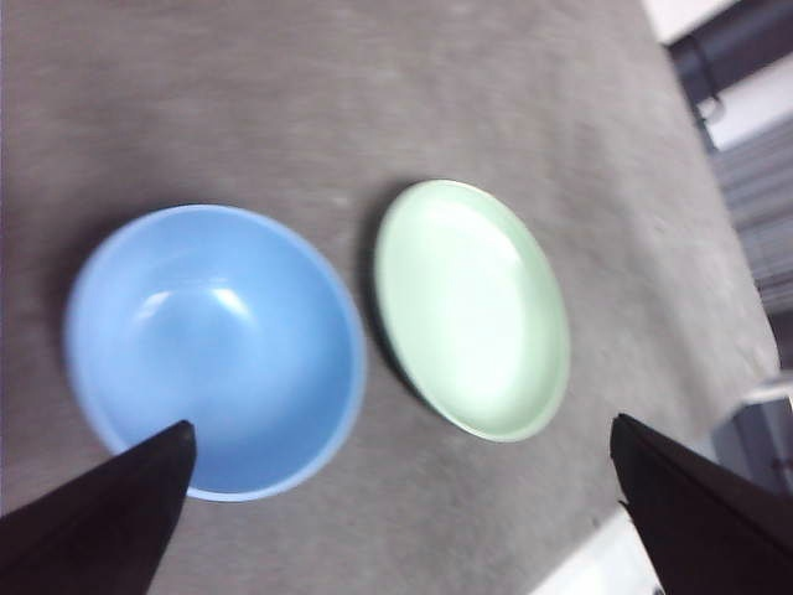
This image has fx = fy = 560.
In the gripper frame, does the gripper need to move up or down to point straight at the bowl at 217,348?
Down.

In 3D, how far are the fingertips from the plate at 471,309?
Approximately 0.328 meters.

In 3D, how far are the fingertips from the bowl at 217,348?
Approximately 0.204 meters.

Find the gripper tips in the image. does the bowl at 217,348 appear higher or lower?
Higher.

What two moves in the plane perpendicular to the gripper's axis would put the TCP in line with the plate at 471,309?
Right: 0.051 meters, then down: 0.094 meters.

